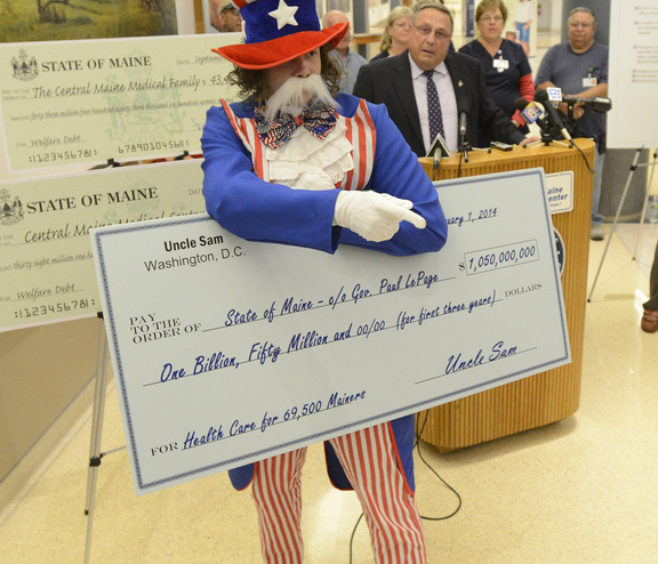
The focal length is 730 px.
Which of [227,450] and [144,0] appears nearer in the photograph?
[227,450]

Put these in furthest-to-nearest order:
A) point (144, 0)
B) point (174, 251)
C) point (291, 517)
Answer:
point (144, 0), point (291, 517), point (174, 251)

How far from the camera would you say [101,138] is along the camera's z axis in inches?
93.5

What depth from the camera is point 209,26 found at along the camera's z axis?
4.67m

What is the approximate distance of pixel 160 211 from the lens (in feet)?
7.30

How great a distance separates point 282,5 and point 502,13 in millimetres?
3942

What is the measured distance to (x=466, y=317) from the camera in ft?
5.57

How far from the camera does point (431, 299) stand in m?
1.66

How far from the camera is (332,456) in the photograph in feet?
6.35

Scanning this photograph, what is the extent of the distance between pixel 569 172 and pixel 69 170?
6.98 feet

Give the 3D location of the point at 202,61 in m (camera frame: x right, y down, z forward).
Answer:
(-0.43, -0.76, 2.49)

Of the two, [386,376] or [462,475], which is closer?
[386,376]

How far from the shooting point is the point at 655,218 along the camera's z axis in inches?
223

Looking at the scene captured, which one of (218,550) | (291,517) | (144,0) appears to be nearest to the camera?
(291,517)

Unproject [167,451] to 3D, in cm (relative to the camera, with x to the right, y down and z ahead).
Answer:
(-33, 35, 152)

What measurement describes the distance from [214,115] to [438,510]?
1643 millimetres

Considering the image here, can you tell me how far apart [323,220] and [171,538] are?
1602 mm

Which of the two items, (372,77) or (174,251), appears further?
(372,77)

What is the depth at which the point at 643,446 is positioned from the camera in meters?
2.84

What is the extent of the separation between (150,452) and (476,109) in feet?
7.25

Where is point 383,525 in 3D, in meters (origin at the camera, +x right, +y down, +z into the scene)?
(0.13, 0.59, 1.78)

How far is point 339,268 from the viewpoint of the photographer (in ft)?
5.13

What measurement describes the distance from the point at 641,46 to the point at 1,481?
153 inches
